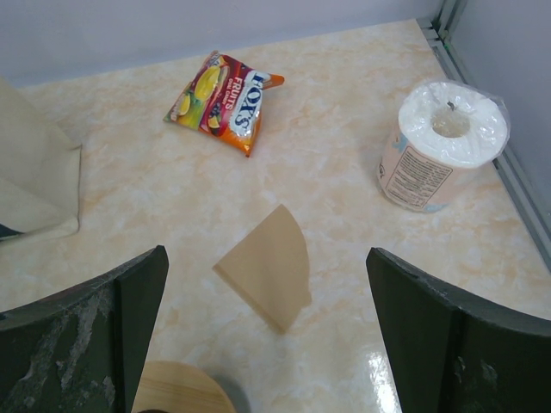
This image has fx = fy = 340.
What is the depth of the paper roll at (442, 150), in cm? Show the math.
True span ≈ 14.1 cm
Endpoints: (419, 210), (468, 87)
Span in pixels = √((468 - 419)² + (210 - 87)²) = 132 px
Depth = focal length · true span / span in pixels = 340 · 14.1 / 132 = 36.3 cm
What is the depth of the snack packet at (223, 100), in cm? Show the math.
True span ≈ 10.4 cm
Endpoints: (209, 133), (240, 62)
Span in pixels = √((240 - 209)² + (133 - 62)²) = 77 px
Depth = focal length · true span / span in pixels = 340 · 10.4 / 77 = 45.9 cm
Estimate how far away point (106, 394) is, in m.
0.095
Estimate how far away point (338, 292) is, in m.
0.384
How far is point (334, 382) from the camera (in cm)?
34.5
